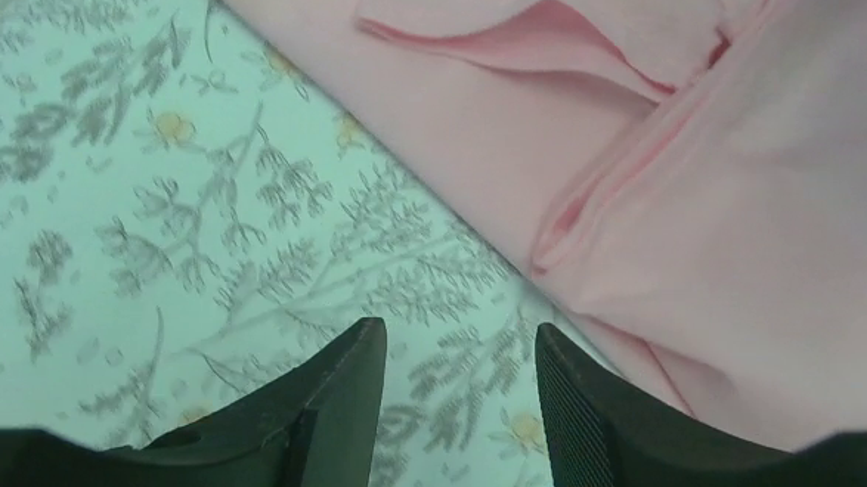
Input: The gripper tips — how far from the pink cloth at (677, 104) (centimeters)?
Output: 16.6
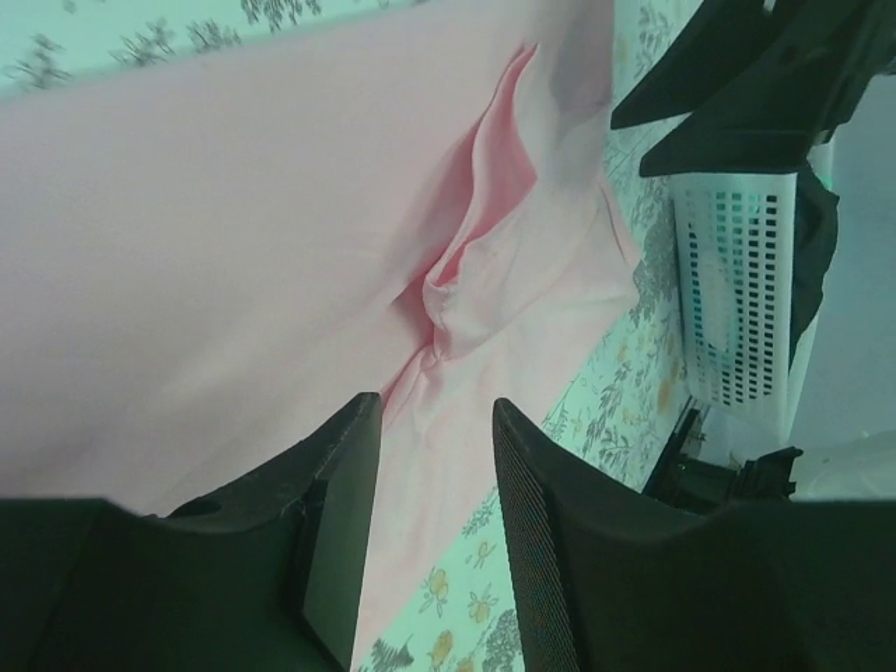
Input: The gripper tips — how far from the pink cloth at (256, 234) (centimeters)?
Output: 8.7
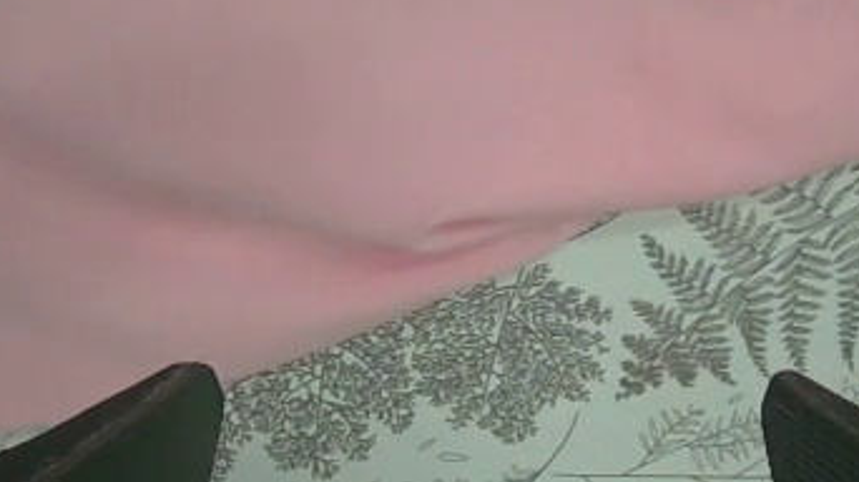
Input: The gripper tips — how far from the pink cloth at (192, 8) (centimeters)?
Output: 16.0
